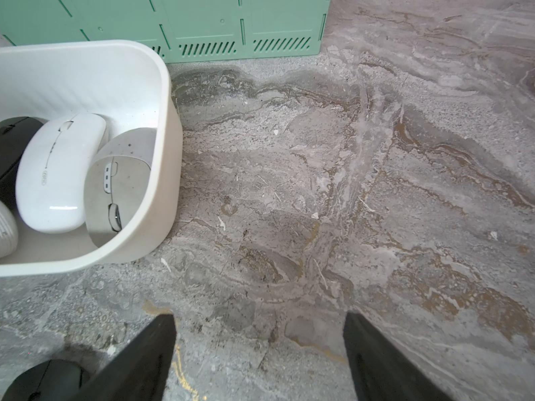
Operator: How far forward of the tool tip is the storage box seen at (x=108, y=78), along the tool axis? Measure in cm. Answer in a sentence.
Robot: The forward distance from the fingertips along the tool axis to the storage box seen at (x=108, y=78) is 16.4 centimeters.
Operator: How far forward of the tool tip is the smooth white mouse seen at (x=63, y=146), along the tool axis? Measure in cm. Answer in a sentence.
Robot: The forward distance from the fingertips along the tool axis to the smooth white mouse seen at (x=63, y=146) is 12.7 centimeters.
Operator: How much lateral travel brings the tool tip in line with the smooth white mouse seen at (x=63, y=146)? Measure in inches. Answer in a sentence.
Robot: The side-to-side move that centers the gripper on the smooth white mouse seen at (x=63, y=146) is 6.9 inches to the left.
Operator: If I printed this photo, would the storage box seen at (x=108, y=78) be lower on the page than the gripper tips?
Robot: No.
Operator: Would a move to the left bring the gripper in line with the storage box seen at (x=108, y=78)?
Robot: yes
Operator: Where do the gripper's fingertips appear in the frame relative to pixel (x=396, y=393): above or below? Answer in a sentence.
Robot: The gripper's fingertips appear above pixel (x=396, y=393) in the frame.
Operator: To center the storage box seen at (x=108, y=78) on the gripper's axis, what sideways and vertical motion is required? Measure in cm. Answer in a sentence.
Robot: In the gripper frame, pointing the fingers straight at the storage box seen at (x=108, y=78) calls for a shift of 14.6 centimeters to the left and 8.7 centimeters up.
